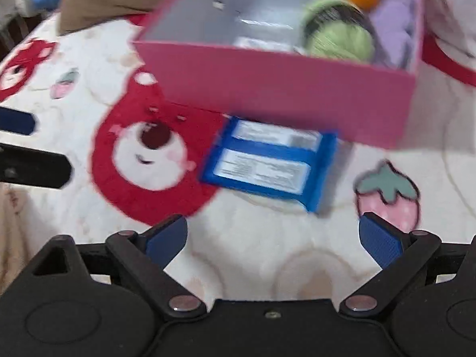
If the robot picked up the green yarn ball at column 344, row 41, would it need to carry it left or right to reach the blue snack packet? left
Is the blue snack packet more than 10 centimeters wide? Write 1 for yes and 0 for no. 0
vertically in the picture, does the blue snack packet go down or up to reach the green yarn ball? up
